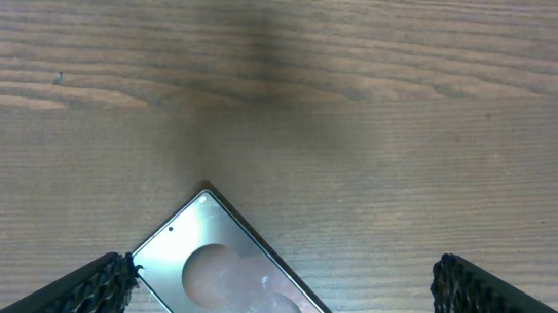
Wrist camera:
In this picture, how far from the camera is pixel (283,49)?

roughly 281 millimetres

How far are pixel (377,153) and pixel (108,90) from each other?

roughly 220 millimetres

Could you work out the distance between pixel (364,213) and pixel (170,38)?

roughly 212 millimetres

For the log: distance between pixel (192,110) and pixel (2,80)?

roughly 144 millimetres

